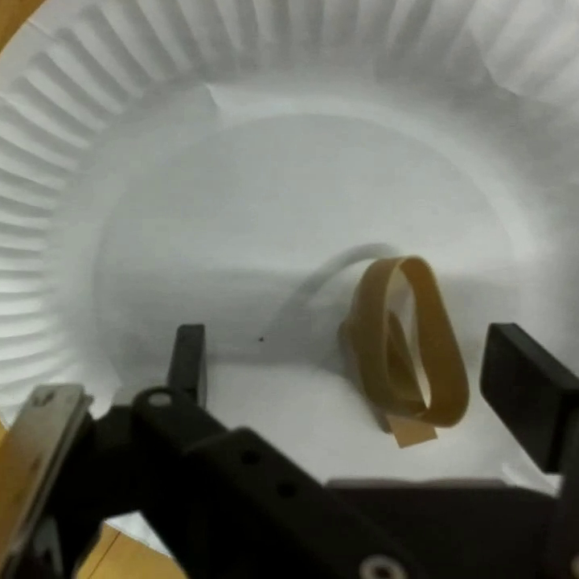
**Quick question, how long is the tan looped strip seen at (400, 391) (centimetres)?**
5.1

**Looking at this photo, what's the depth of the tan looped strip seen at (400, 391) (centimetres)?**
17.7

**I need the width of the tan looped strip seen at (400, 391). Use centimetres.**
2.9

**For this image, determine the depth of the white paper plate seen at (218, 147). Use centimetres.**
16.7

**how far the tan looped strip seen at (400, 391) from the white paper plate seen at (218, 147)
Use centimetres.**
9.0

